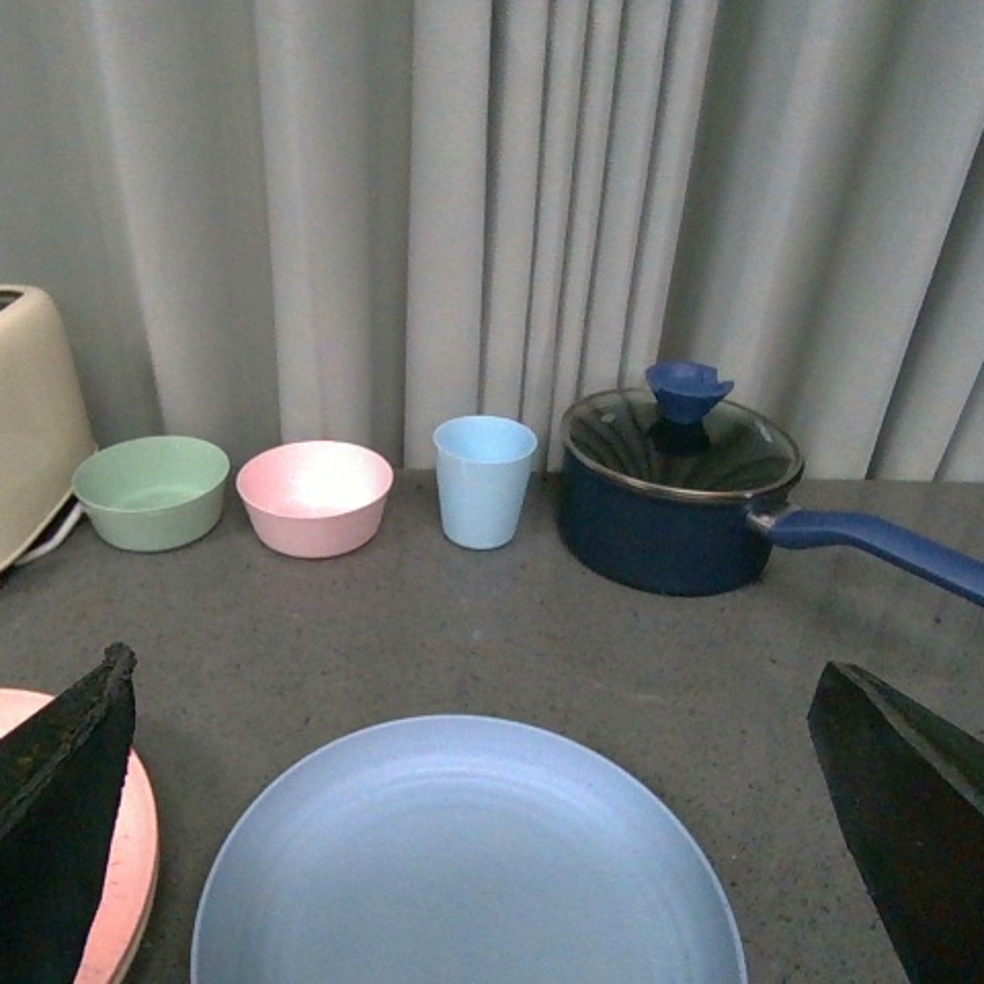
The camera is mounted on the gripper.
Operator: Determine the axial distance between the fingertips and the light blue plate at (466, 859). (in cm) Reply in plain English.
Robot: Still 17.1 cm.
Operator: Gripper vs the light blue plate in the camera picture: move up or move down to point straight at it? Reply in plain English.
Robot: Down, in its own frame.
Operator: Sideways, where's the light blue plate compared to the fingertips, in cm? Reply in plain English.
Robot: Probably 2.2 cm to the right.
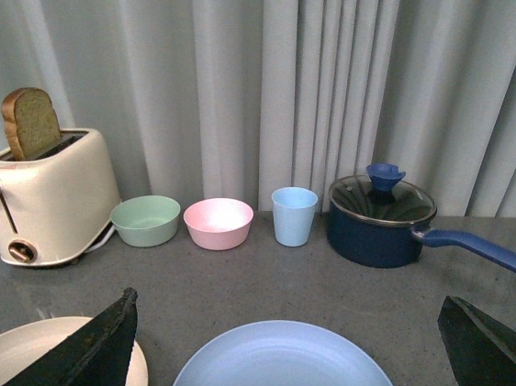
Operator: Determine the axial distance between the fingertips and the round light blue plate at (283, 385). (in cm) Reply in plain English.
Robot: Still 17.0 cm.
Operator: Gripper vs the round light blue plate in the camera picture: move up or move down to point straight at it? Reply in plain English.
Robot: Down, in its own frame.
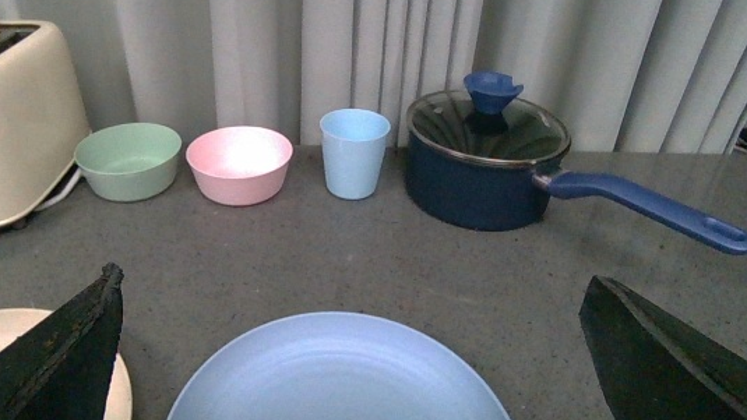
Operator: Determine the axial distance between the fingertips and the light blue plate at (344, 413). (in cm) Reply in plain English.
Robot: Still 16.8 cm.
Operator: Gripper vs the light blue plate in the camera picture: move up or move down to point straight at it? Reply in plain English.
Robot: Down, in its own frame.
